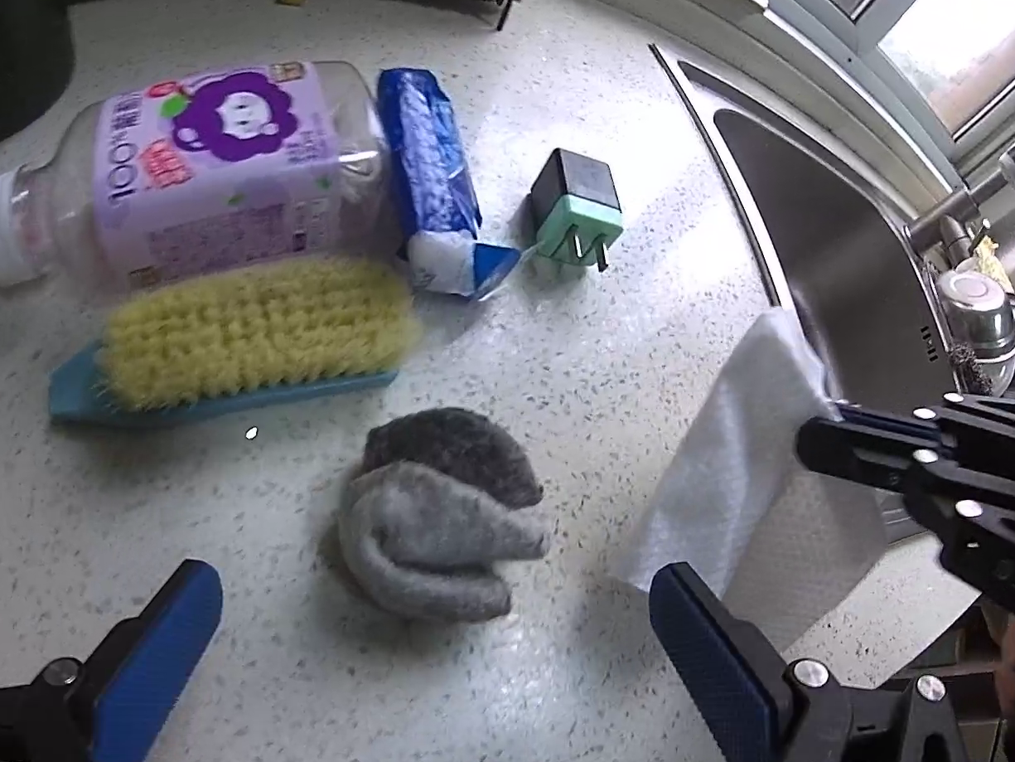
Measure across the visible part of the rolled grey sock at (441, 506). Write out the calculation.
Physical span ~ 5.6 cm
Edges: (441, 407), (441, 620)
Span in the image = 620 - 407 = 213 px
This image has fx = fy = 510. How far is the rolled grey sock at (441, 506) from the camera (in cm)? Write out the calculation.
Depth = focal length * physical span / span in the image = 510 * 5.6 / 213 = 13.4 cm
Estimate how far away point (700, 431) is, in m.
0.14
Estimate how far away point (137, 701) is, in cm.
6.4
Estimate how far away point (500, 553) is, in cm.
12.9
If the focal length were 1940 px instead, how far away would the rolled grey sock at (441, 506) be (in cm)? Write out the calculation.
Depth = focal length * physical span / span in the image = 1940 * 5.6 / 213 = 51.0 cm
